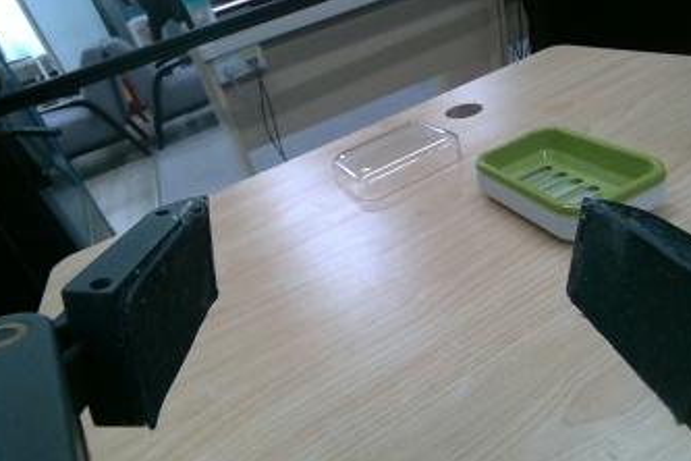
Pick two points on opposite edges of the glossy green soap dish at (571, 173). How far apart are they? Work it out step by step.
True size ≈ 13.6 cm
Edge pixels: (479, 157), (645, 209)
Size in the image = √((645 − 479)² + (209 − 157)²) = 174 px
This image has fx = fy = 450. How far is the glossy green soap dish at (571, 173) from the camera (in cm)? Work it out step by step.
Distance = focal length × true size ÷ size in the image = 450 × 13.6 ÷ 174 = 35.2 cm
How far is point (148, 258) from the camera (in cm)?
7.4
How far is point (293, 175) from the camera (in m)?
0.572
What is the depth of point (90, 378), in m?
0.068
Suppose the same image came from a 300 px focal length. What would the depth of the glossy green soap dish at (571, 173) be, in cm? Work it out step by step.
Distance = focal length × true size ÷ size in the image = 300 × 13.6 ÷ 174 = 23.4 cm
